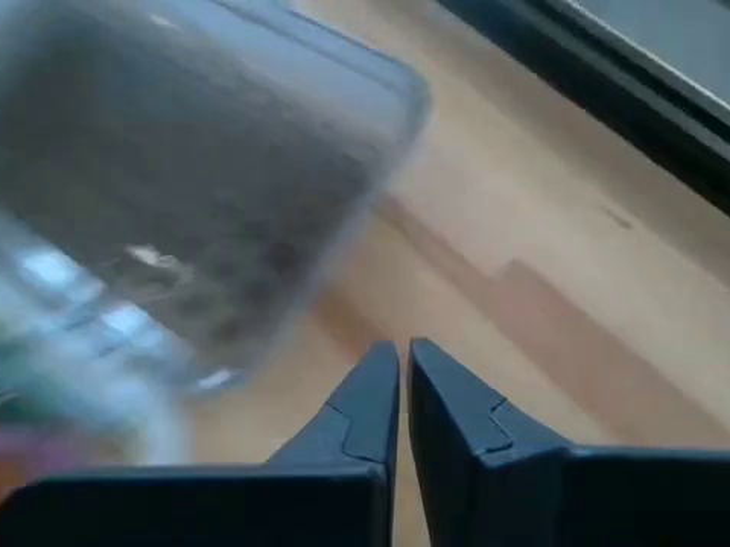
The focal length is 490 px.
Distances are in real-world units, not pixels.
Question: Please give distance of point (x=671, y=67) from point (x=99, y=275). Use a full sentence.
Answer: Point (x=99, y=275) lies at a distance from point (x=671, y=67) of about 24.0 cm.

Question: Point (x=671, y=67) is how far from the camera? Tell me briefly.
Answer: Looking through the camera, point (x=671, y=67) is about 19.9 cm away.

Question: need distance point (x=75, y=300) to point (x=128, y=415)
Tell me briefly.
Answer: The estimated distance from point (x=128, y=415) to point (x=75, y=300) is 5.0 cm.

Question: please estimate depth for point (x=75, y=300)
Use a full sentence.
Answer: In this image, the depth of point (x=75, y=300) is roughly 18.2 cm.

